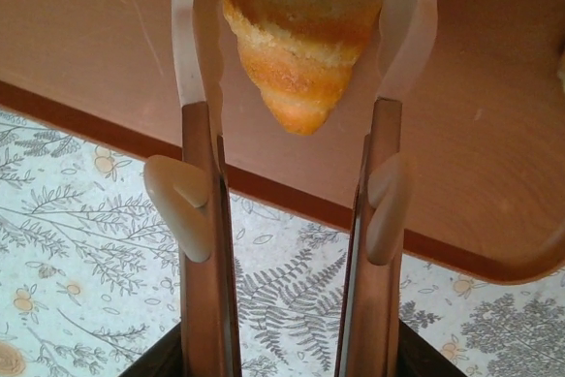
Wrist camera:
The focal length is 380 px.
Prompt: Looking down the gripper's axis, how far ahead of the tips is the bread @ column 302, row 26? (in mm) Answer in a sentence.
Response: Ignoring sideways offset, the bread @ column 302, row 26 is ahead of the fingertips along the tool axis by 71mm.

Prompt: how do i move the hand so it points straight at the bread @ column 302, row 26, left/right and up/down
(in mm) Answer in a sentence.
Response: Getting the TCP in line with the bread @ column 302, row 26 takes 6mm right and 70mm up.

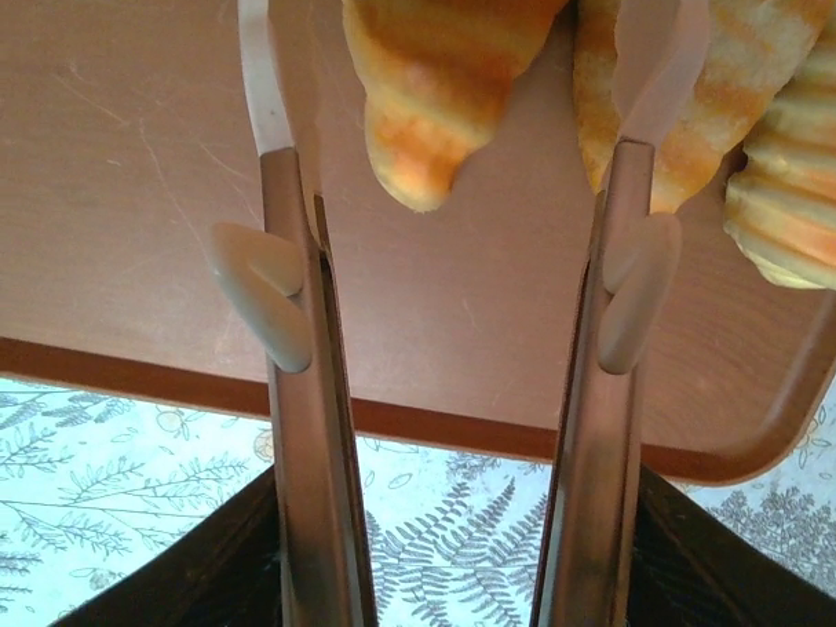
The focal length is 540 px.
Prompt: Looking down the gripper's axis, how far ahead of the tips is the croissant @ column 769, row 10? (in mm) Answer in a sentence.
Response: Ignoring sideways offset, the croissant @ column 769, row 10 is ahead of the fingertips along the tool axis by 84mm.

Prompt: how do i move the hand so it points straight at the croissant @ column 769, row 10, left/right and up/down
(in mm) Answer in a sentence.
Response: Getting the TCP in line with the croissant @ column 769, row 10 takes 81mm right and 77mm up.

